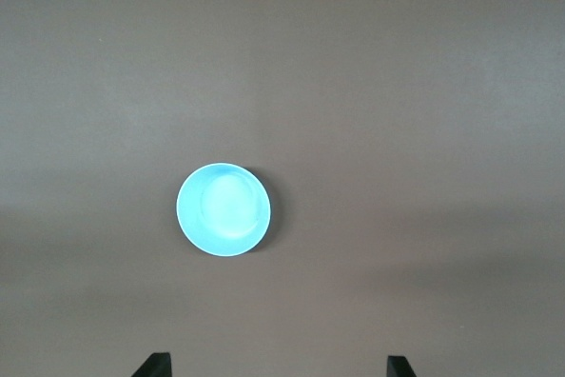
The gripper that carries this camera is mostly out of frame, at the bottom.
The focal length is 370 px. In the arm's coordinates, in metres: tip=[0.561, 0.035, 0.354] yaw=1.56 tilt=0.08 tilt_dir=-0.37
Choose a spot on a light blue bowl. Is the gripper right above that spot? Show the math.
Light blue bowl: at (223, 208)
Spot straight below the gripper: (303, 224)
Error right in the picture ≈ -0.109 m
Error up in the picture ≈ 0.024 m
Picture right, in the arm's axes = (cos(yaw), sin(yaw)) = (cos(1.56), sin(1.56)) = (0.011, 1.000)
Picture up, in the arm's axes = (-sin(yaw), cos(yaw)) = (-1.000, 0.011)
Move = error right · picture right + error up · picture up = -0.109 · (0.011, 1.000) + 0.024 · (-1.000, 0.011) = (-0.025, -0.109) m
Goal = tip + move = (0.561, 0.035) + (-0.025, -0.109) = (0.536, -0.074) m
Distance to move = √((-0.025)² + (-0.109)²) = 0.112 m
Lined up (within 0.02 m)? 0.112 ≥ 0.02, so no
